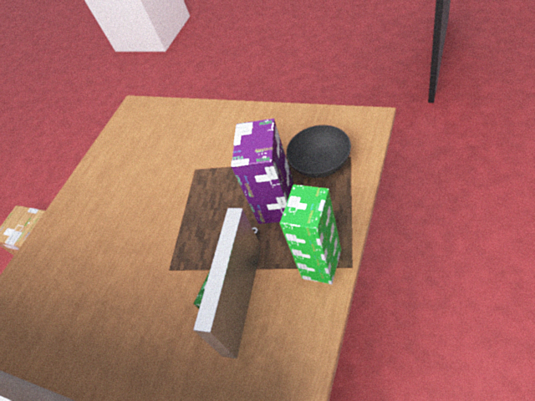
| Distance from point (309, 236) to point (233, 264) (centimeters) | 16.9 |
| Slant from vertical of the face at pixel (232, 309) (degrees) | 0 |
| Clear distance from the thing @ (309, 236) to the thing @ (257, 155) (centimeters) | 8.2 |
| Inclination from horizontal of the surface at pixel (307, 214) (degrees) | 0 |
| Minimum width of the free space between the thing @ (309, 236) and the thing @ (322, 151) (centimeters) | 16.1 |
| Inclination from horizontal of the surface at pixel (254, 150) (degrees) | 0 |
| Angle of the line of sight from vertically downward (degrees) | 39 |
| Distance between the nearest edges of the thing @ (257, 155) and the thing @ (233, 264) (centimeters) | 6.2 |
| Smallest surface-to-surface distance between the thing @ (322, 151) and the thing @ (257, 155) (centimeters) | 0.7 |
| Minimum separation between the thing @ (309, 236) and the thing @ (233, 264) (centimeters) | 10.6 |
